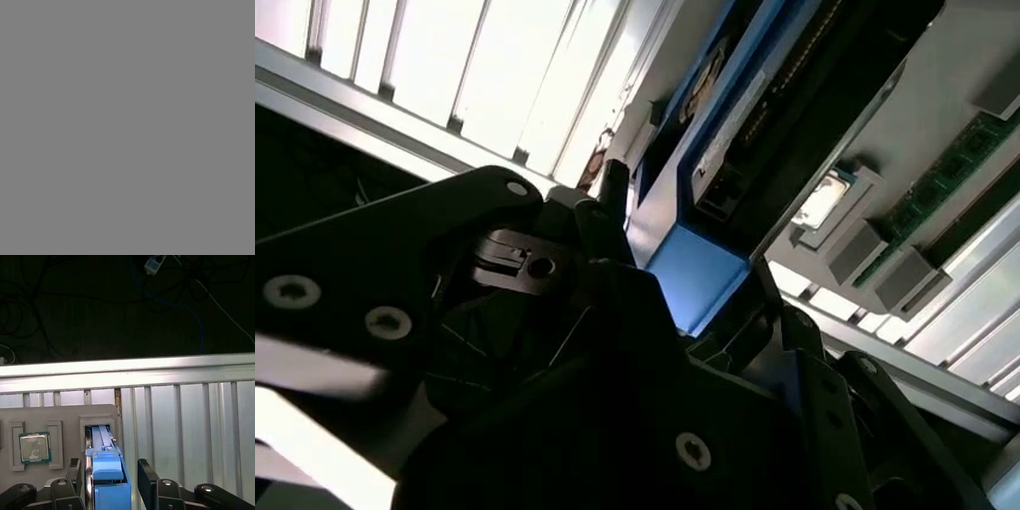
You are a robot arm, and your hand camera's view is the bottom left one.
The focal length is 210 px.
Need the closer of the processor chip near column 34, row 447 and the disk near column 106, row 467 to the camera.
disk
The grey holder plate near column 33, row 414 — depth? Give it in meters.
0.265
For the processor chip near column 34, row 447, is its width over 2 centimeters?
yes
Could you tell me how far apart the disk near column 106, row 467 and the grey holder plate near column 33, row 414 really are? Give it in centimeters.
16.7
